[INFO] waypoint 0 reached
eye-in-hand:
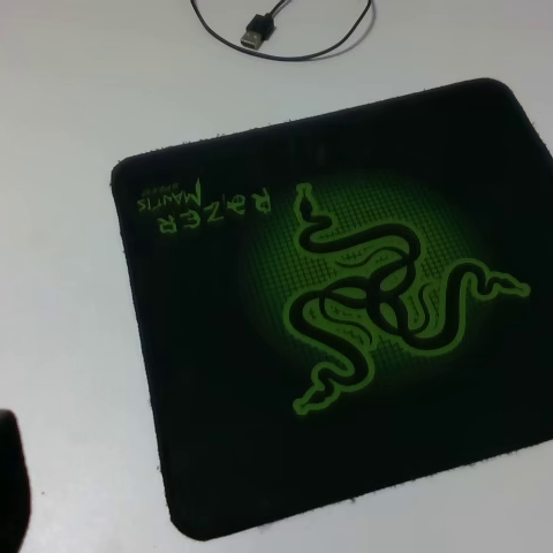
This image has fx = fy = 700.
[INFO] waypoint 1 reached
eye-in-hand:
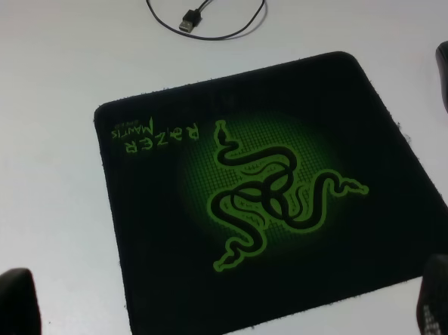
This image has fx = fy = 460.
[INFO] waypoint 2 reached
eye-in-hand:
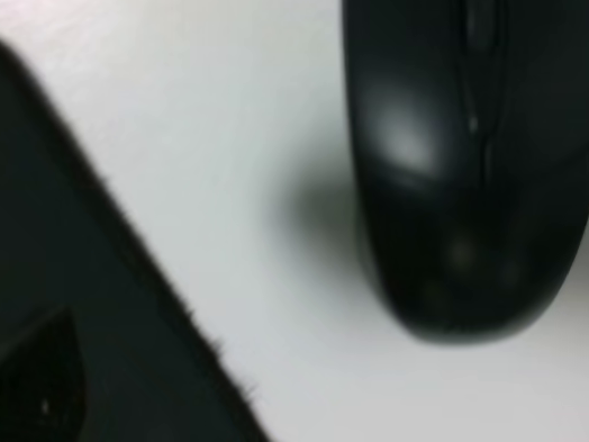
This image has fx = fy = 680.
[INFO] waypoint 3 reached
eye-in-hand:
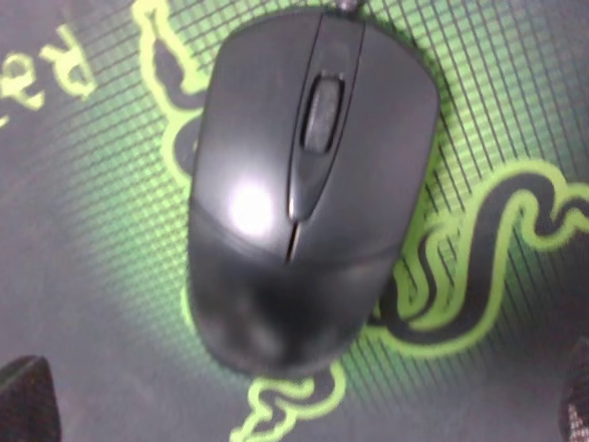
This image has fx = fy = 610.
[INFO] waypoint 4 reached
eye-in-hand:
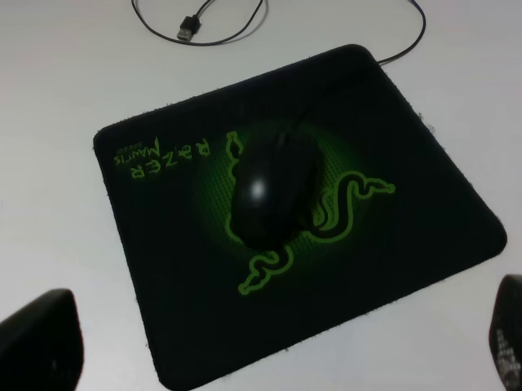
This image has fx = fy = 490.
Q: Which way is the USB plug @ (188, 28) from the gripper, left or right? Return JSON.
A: {"result": "left"}
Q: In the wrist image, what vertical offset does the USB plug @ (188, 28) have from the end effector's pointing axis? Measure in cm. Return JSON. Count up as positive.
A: {"up_cm": 3.6}
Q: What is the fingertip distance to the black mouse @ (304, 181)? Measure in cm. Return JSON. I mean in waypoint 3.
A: {"result_cm": 5.1}
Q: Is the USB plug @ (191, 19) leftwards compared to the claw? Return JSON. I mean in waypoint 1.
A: {"result": true}
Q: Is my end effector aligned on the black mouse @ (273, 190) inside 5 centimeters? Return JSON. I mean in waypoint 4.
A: {"result": false}
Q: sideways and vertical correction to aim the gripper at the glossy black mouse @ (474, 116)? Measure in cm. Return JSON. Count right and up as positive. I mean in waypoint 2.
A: {"right_cm": 2.7, "up_cm": 2.9}
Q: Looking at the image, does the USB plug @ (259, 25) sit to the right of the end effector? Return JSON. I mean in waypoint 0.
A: {"result": false}
